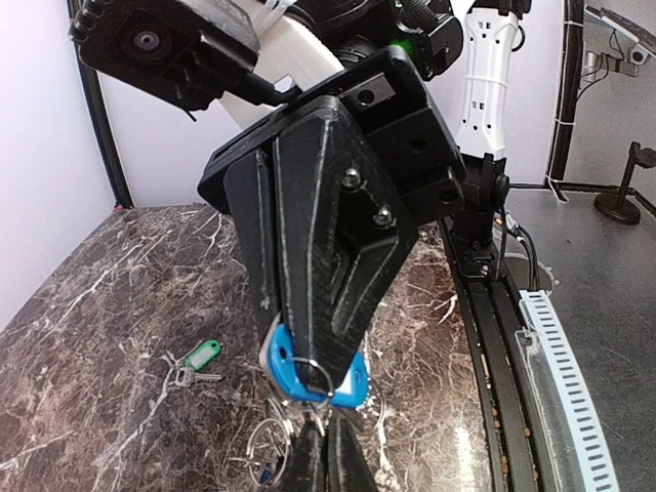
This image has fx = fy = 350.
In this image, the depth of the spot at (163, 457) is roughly 0.271 m.
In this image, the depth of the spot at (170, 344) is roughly 0.393 m.
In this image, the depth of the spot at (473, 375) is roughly 0.324 m.
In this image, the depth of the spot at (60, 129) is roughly 0.582 m.
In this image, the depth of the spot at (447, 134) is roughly 0.119 m.
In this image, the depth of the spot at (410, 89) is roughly 0.110 m.
